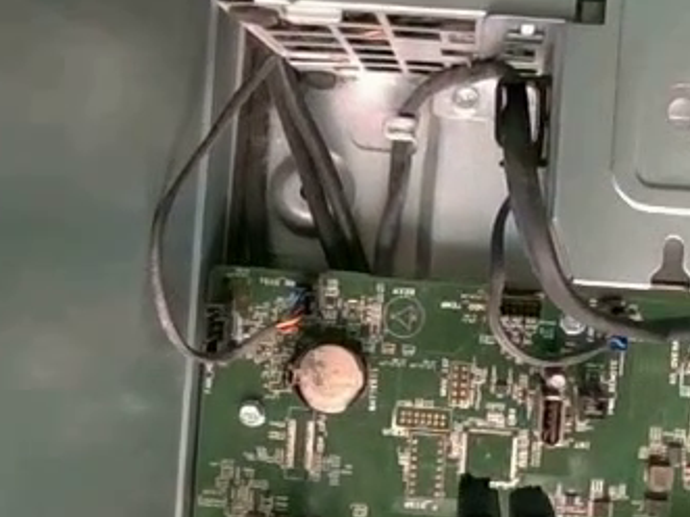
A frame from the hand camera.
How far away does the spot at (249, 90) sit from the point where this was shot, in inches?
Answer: Estimated at 9.5 in.
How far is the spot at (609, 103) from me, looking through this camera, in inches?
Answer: That's 6.4 in.
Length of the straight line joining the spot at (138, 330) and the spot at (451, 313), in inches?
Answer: I'd say 3.6 in.
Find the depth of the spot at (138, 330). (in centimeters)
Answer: It's roughly 21.9 cm from the lens.
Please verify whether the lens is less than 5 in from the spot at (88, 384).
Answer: no
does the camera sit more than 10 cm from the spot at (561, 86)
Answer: yes
